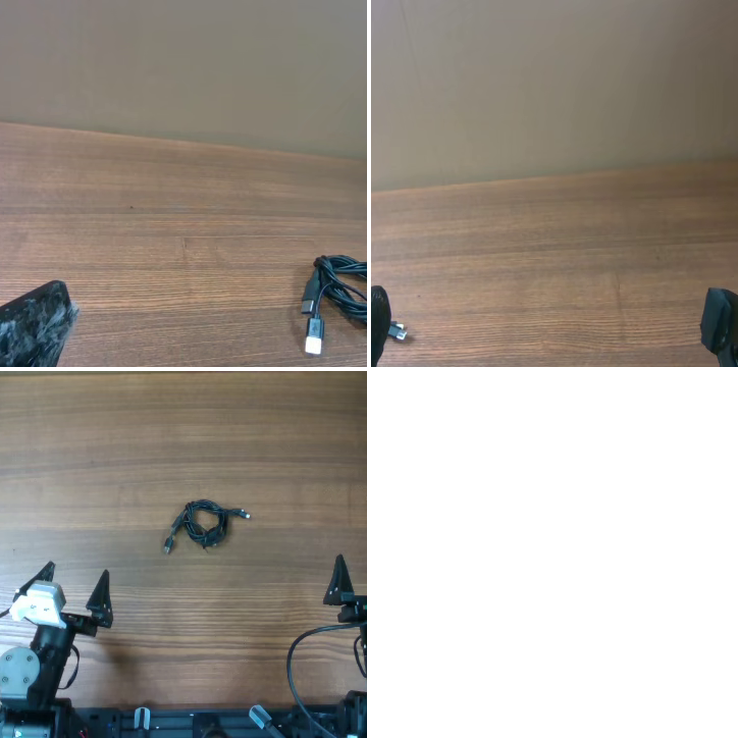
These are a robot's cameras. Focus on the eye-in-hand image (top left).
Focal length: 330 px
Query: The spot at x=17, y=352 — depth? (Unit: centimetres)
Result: 8.1 cm.
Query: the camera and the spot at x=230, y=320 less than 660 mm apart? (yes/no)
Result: Yes.
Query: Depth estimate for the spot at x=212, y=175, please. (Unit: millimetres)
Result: 524 mm.
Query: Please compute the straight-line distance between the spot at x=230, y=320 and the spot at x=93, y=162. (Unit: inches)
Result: 12.4 in.
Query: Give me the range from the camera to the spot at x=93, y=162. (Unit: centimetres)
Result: 50.8 cm.
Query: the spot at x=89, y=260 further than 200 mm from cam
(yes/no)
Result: Yes.
